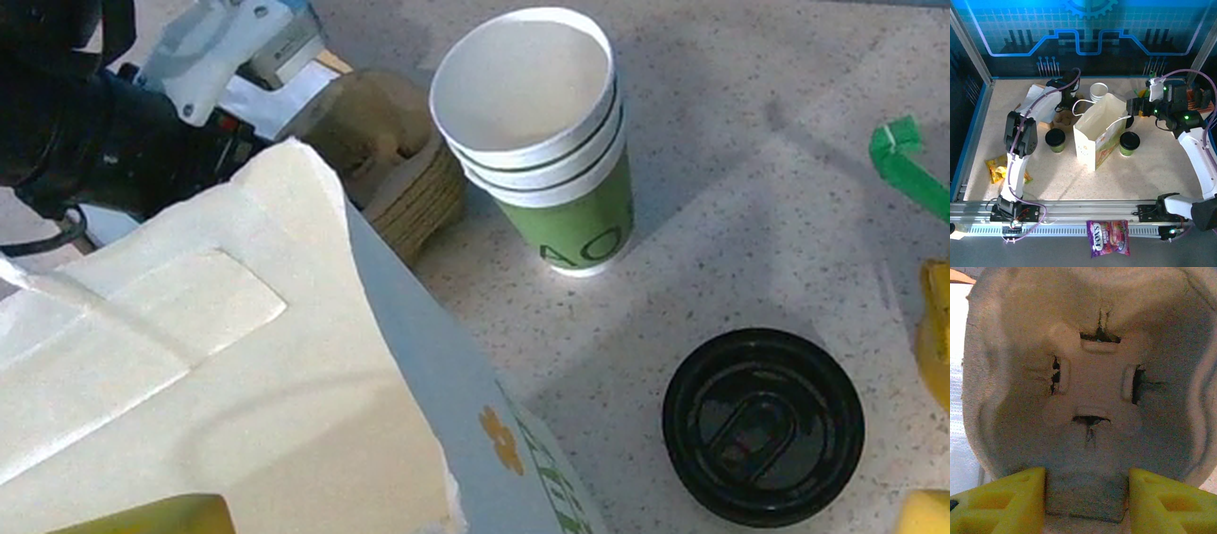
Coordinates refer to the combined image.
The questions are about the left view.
- Is the bag @ (321, 419) beyond where the jaws end up after a 85 millimeters advance along their pointing direction? Reply YES or NO.
- YES
- Check: the bag @ (321, 419) lies to the left of the end effector? Reply YES or NO.
- YES
- how much distance between gripper fingers and the stacked cups @ (544, 153)
Give it in millimetres. No need to be exact.
- Approx. 246 millimeters
